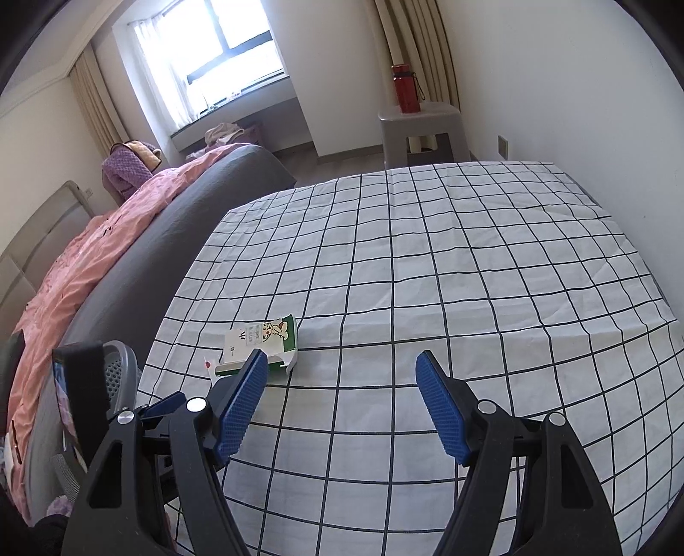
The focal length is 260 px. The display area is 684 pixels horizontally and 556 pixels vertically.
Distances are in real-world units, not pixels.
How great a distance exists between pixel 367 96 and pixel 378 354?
1809mm

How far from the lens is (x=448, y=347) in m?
0.200

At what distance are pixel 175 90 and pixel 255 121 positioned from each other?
109.6 cm

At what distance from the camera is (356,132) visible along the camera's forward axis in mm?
1653

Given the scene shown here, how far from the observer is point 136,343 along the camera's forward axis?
457 millimetres

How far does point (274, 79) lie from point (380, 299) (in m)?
2.222

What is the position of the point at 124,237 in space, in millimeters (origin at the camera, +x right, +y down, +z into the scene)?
(-635, -144, 560)

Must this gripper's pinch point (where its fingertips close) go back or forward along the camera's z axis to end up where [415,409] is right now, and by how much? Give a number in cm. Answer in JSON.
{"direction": "forward", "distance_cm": 4.9}

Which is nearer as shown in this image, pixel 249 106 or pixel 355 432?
pixel 355 432

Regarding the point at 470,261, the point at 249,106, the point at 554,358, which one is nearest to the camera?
the point at 554,358

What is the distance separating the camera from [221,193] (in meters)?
0.778

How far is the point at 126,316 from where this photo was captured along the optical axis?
1.465ft

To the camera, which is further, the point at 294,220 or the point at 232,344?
the point at 294,220

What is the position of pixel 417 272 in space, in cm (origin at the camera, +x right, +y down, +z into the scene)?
(7.9, -1.5, 27.0)

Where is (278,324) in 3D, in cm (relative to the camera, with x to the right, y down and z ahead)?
(-5.9, 3.5, 23.4)

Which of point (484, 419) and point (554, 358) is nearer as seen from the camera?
point (484, 419)

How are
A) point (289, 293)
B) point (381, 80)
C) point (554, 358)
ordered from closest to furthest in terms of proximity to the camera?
1. point (554, 358)
2. point (289, 293)
3. point (381, 80)

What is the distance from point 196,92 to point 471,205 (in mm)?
3004

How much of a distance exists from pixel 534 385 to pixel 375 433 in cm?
13.2

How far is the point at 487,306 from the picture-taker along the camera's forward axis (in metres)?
0.213

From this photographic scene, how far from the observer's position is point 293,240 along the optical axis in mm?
384

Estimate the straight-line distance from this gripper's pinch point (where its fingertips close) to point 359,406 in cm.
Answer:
8.7

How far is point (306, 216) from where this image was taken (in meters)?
0.421

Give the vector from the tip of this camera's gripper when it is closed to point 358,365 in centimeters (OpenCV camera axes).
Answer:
(1.3, 3.1, 8.8)

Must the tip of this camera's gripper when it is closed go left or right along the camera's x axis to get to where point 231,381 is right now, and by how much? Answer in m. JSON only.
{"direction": "left", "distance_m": 0.043}

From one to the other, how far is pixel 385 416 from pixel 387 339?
0.067m

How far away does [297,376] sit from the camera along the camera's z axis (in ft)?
0.743
